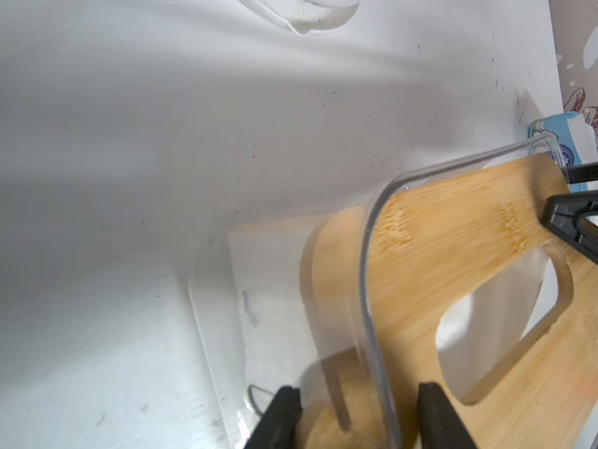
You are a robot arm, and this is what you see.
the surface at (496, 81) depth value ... 35.8 centimeters.
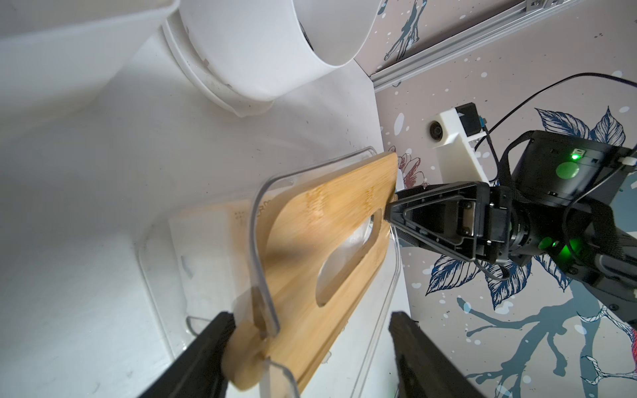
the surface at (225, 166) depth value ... 19.8 centimeters.
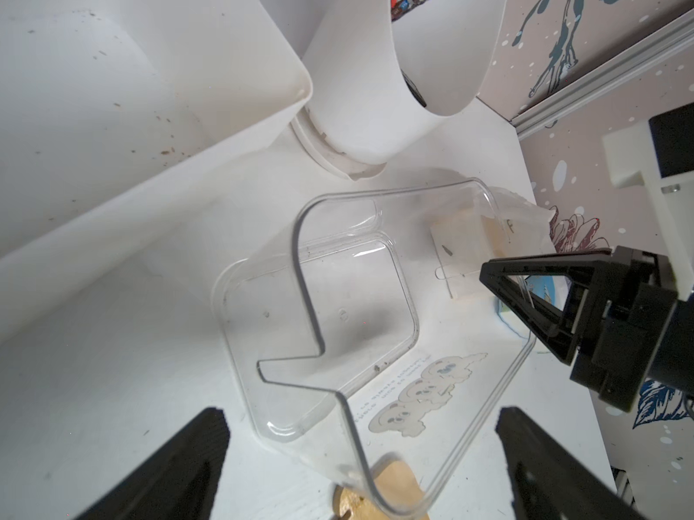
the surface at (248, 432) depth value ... 17.8 centimeters.
